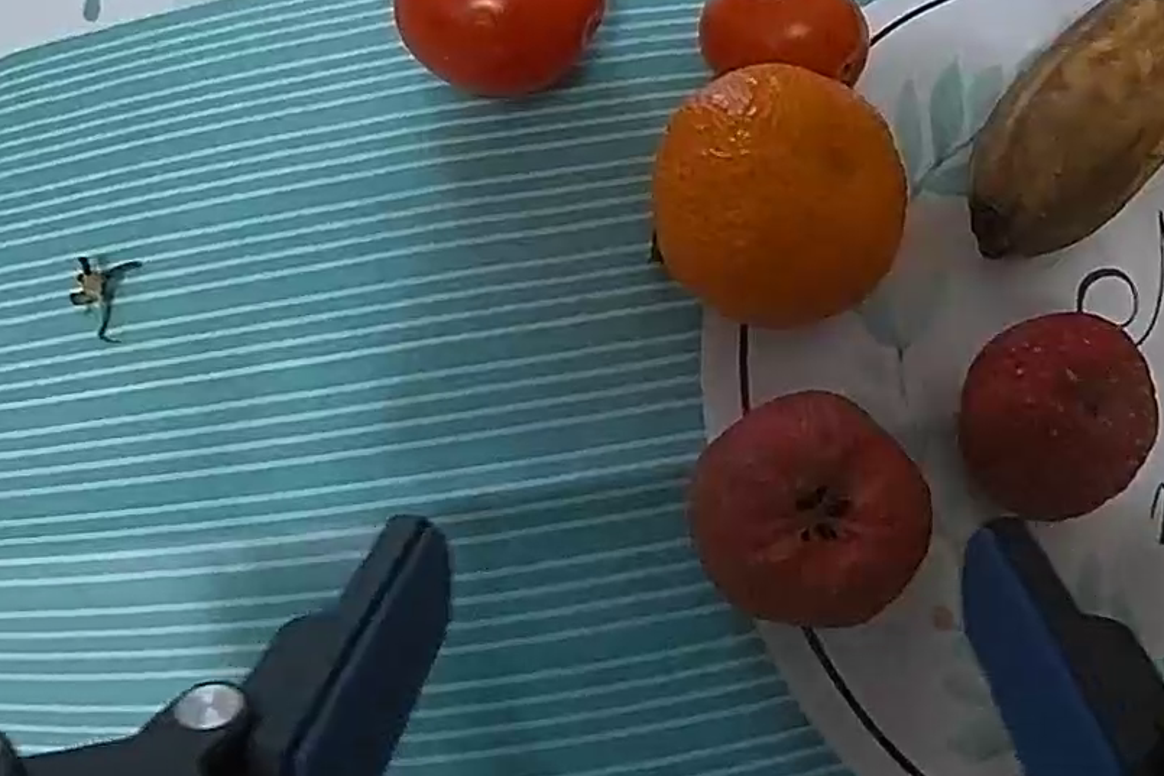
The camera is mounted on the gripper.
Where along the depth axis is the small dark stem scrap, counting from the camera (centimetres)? 14 cm.
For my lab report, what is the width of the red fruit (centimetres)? 3 cm.
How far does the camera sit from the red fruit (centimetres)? 11 cm.
